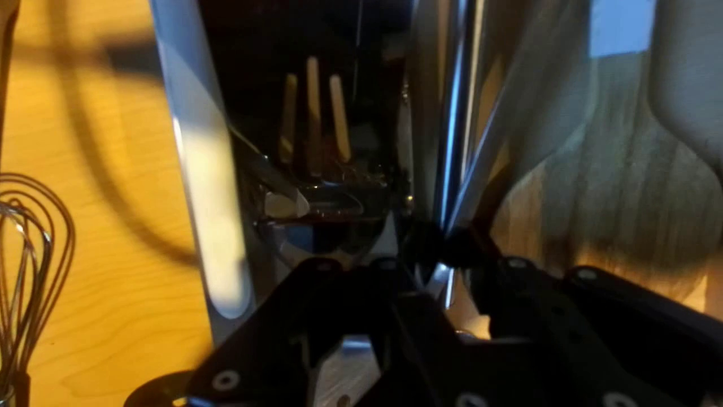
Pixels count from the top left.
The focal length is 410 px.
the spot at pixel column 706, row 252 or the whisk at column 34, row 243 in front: the whisk at column 34, row 243
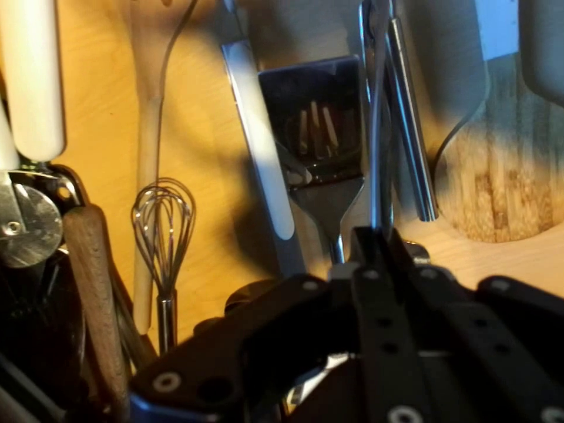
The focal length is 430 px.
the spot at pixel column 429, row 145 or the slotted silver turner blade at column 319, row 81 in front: the slotted silver turner blade at column 319, row 81
